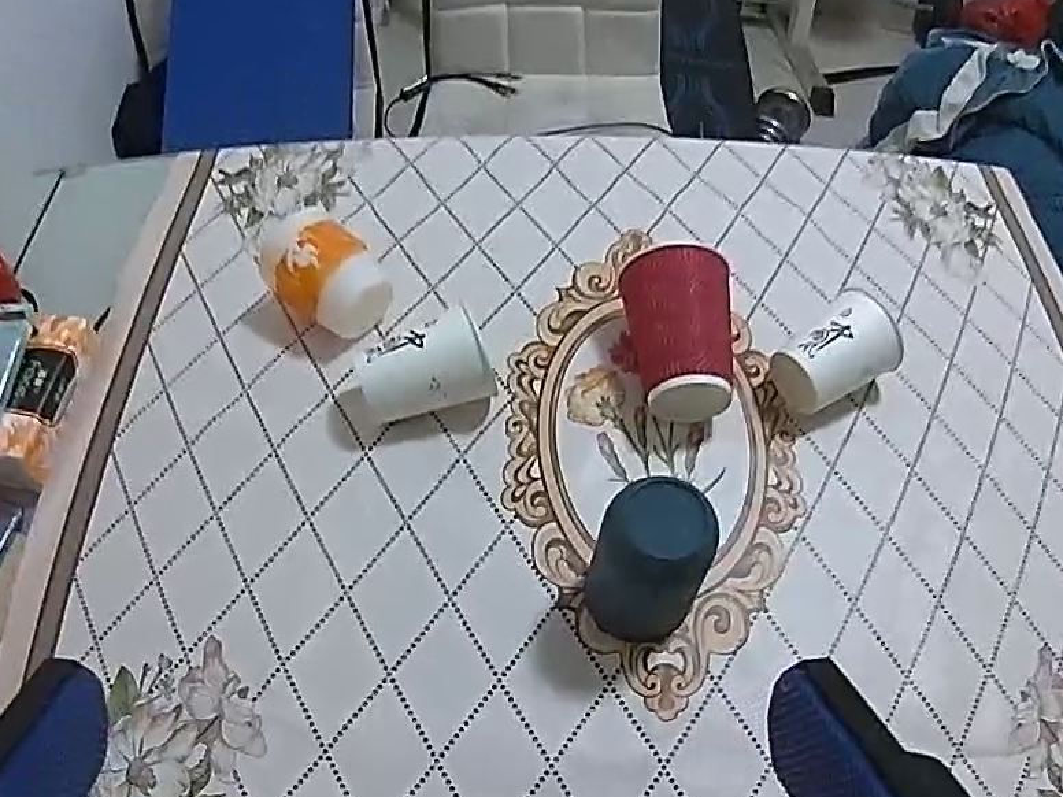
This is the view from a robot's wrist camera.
Query: If my eyes are on the white paper cup at pixel (x=849, y=348) and I'm where the camera is, should I glance right or left to spot the red cup at pixel (x=674, y=292)?
(A) right
(B) left
Result: B
Query: To move the white paper cup at pixel (x=849, y=348) onto the spot of the red cup at pixel (x=674, y=292) by the shortest path, which way does it go in the image, right or left?
(A) right
(B) left
Result: B
